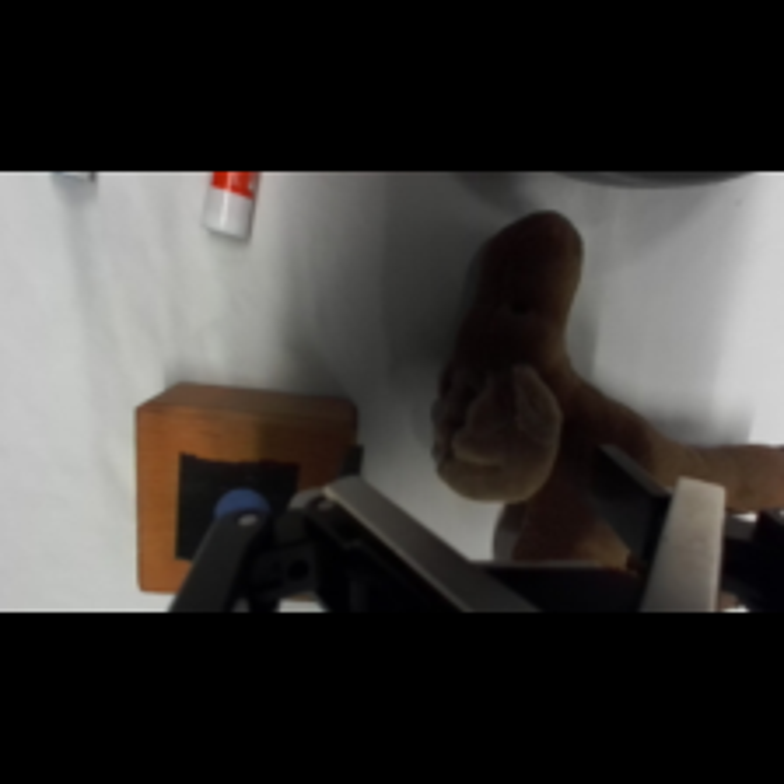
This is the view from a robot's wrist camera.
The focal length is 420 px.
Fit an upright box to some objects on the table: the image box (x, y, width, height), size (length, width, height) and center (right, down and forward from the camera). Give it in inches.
brown wooden box: [136, 385, 221, 207]; [3.6, 3.4, 1.4]; [-2.6, 1.8, 7.9] in

